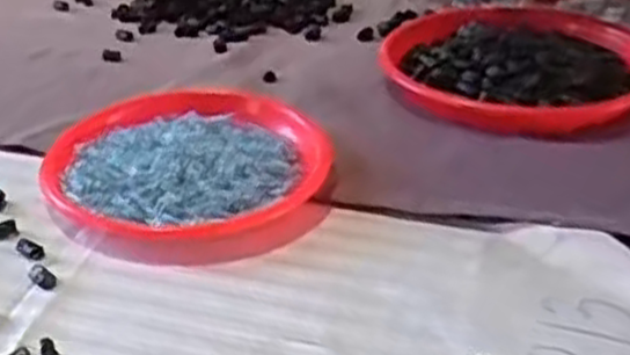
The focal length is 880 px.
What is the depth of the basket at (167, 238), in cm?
70.9
